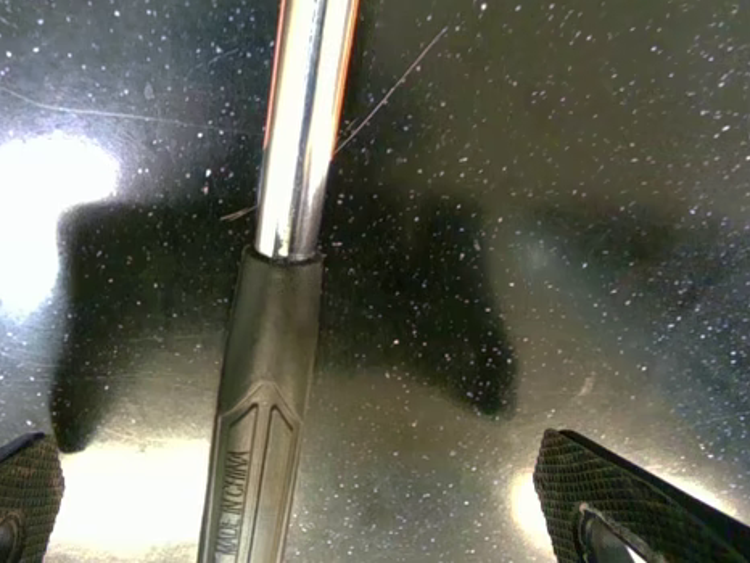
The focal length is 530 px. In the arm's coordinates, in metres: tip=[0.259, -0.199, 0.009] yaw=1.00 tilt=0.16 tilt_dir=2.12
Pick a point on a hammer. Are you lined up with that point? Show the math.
Hammer: at (288, 308)
Where the gripper would land: (301, 440)
Error right in the image ~ -0.003 m
Error up in the image ~ 0.030 m
Image right, in the arm's axes = (cos(yaw), sin(yaw)) = (cos(1.00), sin(1.00)) = (0.540, 0.841)
Image up, in the arm's axes = (-sin(yaw), cos(yaw)) = (-0.841, 0.540)
Move = error right * image right + error up * image up = -0.003 * (0.540, 0.841) + 0.030 * (-0.841, 0.540) = (-0.027, 0.014) m
New position = tip + move = (0.259, -0.199) + (-0.027, 0.014) = (0.232, -0.185) m
Length of the move = sqrt((-0.027)**2 + 0.014**2) = 0.030 m
Lined up (within 0.02 m)? 0.030 >= 0.02, so no
